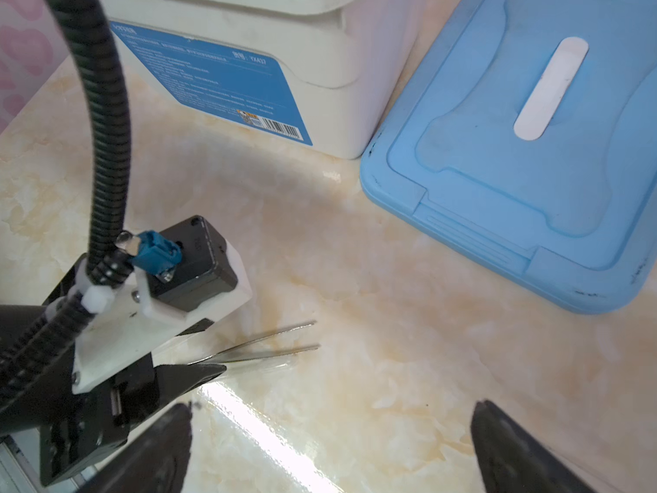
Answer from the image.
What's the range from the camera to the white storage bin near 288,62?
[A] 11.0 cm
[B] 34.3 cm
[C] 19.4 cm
C
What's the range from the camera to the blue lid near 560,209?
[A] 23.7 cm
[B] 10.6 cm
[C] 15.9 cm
A
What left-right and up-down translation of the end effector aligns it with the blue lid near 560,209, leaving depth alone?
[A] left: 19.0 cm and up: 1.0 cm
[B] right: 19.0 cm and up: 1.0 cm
B
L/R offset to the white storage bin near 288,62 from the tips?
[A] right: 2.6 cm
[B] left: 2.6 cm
B
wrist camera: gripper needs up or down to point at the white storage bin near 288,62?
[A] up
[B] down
A
